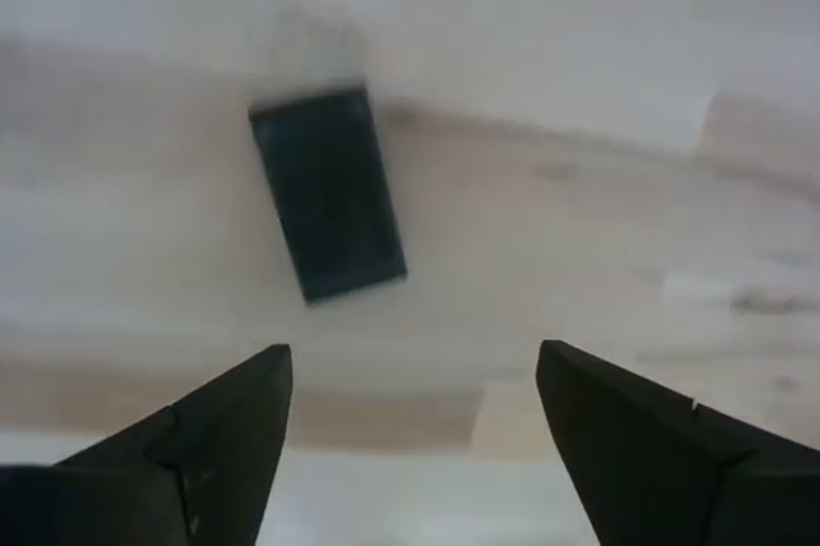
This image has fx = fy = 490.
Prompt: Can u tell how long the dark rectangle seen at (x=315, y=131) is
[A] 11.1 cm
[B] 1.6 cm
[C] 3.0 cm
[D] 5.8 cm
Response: [D]

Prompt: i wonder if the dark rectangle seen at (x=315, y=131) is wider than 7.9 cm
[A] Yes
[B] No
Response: [B]

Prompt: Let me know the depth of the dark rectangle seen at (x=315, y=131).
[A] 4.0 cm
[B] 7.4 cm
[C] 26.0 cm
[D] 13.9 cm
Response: [D]

